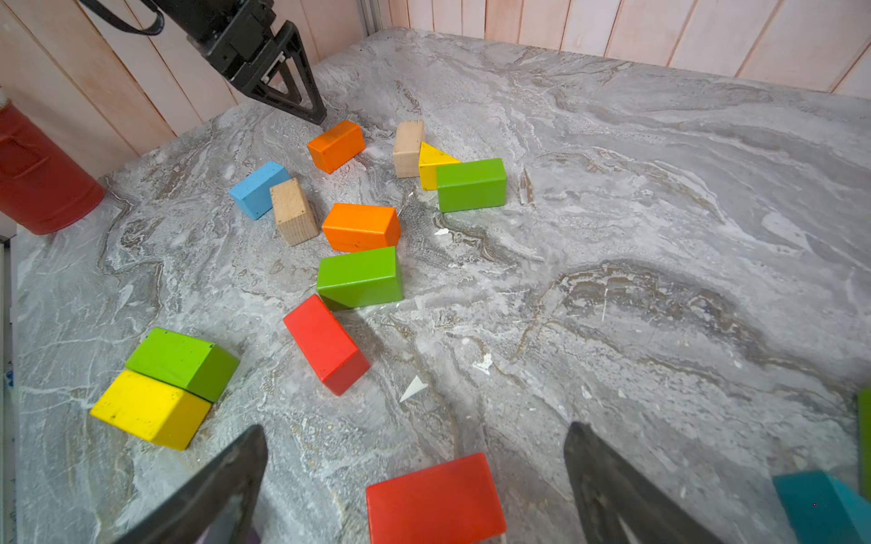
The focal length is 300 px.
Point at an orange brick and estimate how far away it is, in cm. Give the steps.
Pixel: (337, 146)
Opposite edges: (314, 162), (361, 130)
Apparent size = sqrt((361 - 314)^2 + (162 - 130)^2) = 57 px
True size ≈ 6.5 cm
Distance from the camera = focal length * true size / apparent size = 300 * 6.5 / 57 = 34.2 cm
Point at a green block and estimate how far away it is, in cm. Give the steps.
Pixel: (186, 361)
Opposite edges: (140, 344), (229, 379)
Apparent size = sqrt((229 - 140)^2 + (379 - 344)^2) = 96 px
True size ≈ 6.7 cm
Distance from the camera = focal length * true size / apparent size = 300 * 6.7 / 96 = 20.9 cm
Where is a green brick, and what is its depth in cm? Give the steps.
Pixel: (473, 184)
Opposite edges: (437, 189), (506, 181)
Apparent size = sqrt((506 - 437)^2 + (189 - 181)^2) = 69 px
True size ≈ 6.0 cm
Distance from the camera = focal length * true size / apparent size = 300 * 6.0 / 69 = 26.1 cm
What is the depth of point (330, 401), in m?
0.202
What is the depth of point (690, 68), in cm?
37.6
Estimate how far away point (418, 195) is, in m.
0.312
